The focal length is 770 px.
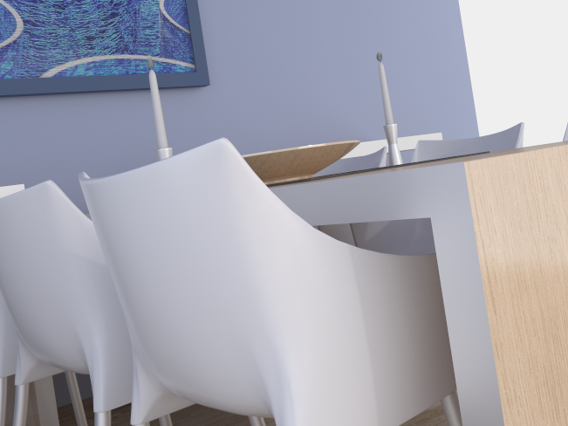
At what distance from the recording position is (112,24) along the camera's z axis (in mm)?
3158

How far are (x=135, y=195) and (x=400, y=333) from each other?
16.2 inches

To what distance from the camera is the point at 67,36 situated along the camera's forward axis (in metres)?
3.04

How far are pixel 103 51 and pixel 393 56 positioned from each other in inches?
69.4

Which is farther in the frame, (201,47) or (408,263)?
(201,47)

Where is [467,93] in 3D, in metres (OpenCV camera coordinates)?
(1.11, -0.72, 4.63)

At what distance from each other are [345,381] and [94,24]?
2.46 m

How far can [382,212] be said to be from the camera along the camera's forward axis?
3.56 ft

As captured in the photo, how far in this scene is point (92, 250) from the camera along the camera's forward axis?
4.71 ft

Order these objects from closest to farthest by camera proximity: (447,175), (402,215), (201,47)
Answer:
(447,175), (402,215), (201,47)

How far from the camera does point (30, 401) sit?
8.42 feet

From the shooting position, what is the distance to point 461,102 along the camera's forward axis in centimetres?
459

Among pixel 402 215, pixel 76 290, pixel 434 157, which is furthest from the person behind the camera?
pixel 434 157

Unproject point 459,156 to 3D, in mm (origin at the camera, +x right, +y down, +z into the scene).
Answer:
(419, -134, 1833)

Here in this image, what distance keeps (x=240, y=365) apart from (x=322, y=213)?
0.28 meters

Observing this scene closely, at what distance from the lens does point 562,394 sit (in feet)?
3.45

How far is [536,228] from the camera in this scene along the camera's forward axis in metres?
1.04

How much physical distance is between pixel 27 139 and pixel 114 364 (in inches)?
70.1

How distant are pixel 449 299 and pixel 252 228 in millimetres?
276

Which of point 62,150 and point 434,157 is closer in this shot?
point 434,157

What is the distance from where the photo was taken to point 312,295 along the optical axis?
39.5 inches

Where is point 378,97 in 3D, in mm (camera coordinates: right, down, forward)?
(512, -628, 4164)

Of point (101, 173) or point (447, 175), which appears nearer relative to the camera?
point (447, 175)
